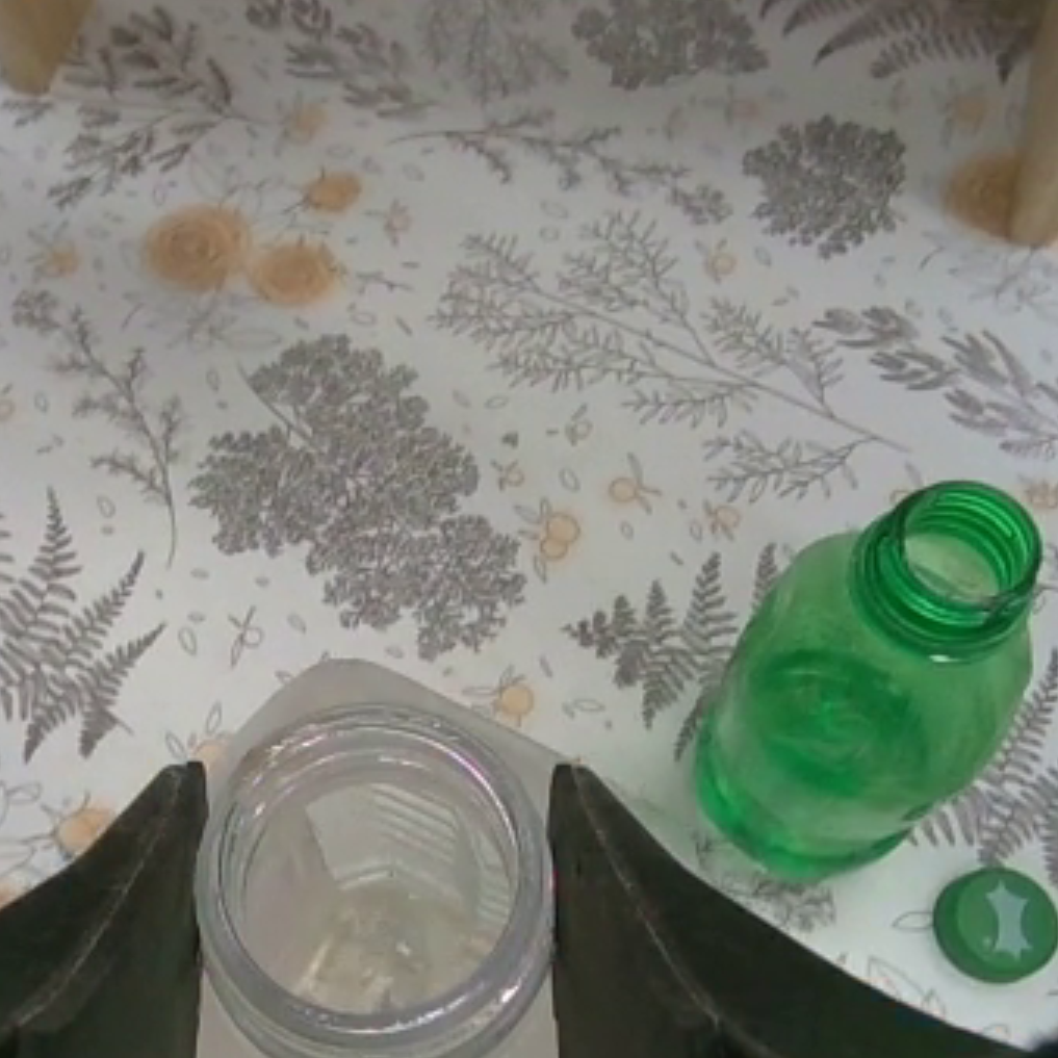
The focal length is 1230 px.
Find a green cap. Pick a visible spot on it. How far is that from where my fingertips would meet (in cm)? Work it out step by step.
Where the fingertips would meet: at (386, 799), depth ≈ 14.9 cm
Green cap: at (997, 922), depth ≈ 32.5 cm
Ahead = object depth − fingertip depth = 32.5 − 14.9 = 17.6 cm
Right of the fingertips ≈ 16.1 cm
Down from the fingertips ≈ 5.6 cm
Distance = √(ahead² + right² + down²) = √(17.6² + 16.1² + 5.6²) = 24.5 cm
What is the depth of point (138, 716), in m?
0.387
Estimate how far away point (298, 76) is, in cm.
48.3
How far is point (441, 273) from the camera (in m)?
0.439
